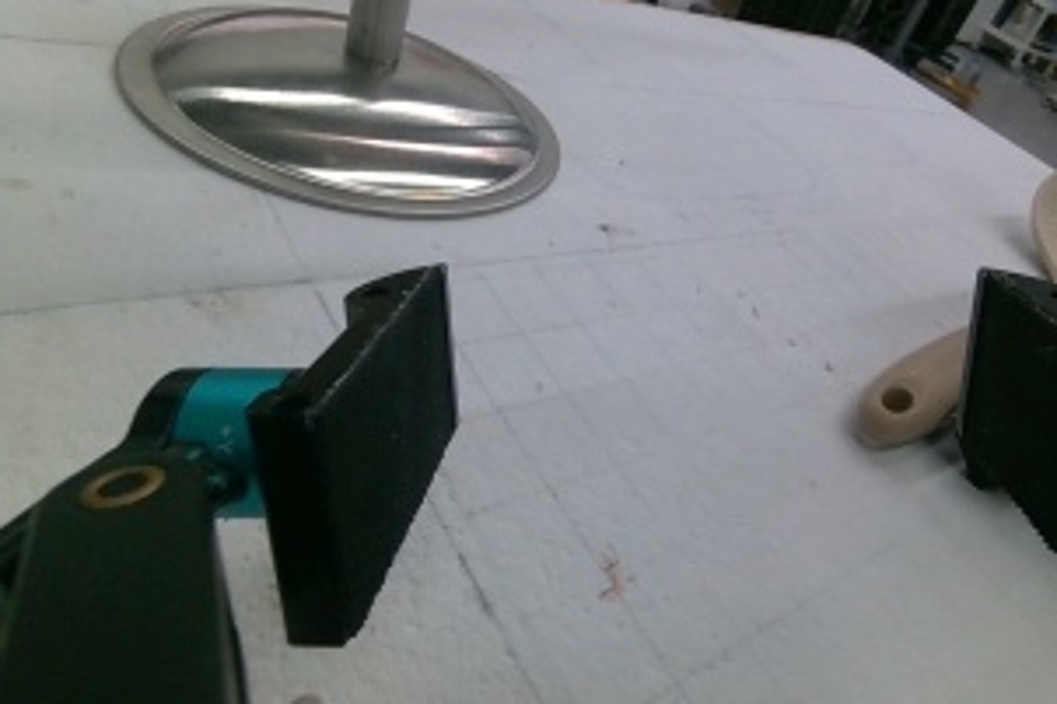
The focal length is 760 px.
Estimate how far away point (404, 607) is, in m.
0.135
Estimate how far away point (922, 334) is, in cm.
29.3
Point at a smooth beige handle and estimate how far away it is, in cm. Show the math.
Pixel: (911, 397)
Opposite edges: (898, 362), (940, 426)
Span in pixels = sqrt((940 - 898)**2 + (426 - 362)**2) = 77 px
True span ~ 2.2 cm
Depth = focal length * true span / span in pixels = 760 * 2.2 / 77 = 21.7 cm
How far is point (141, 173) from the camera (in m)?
0.202
